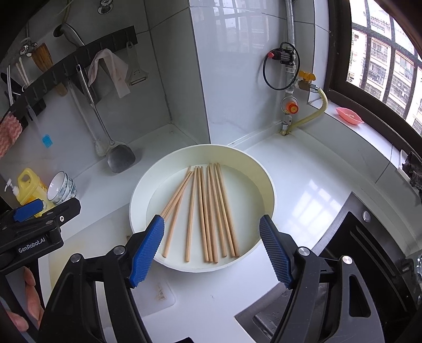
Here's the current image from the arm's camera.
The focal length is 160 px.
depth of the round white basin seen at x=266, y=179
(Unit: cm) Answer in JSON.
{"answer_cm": 31.8}
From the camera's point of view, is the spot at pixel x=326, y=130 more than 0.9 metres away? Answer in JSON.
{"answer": false}
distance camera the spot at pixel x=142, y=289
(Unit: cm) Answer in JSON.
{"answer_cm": 24.8}
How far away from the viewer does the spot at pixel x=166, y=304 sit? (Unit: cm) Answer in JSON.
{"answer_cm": 23.0}
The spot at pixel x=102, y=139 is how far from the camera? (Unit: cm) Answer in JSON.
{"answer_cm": 45.5}
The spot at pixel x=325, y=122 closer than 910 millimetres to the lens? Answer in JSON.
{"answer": true}
